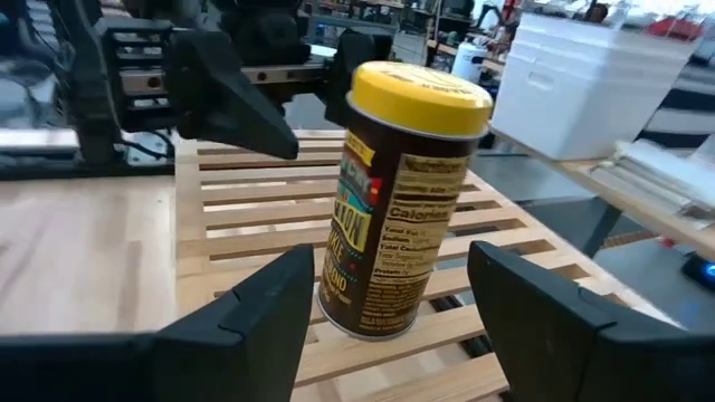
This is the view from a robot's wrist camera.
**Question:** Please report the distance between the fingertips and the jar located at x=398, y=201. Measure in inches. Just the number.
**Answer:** 1.0

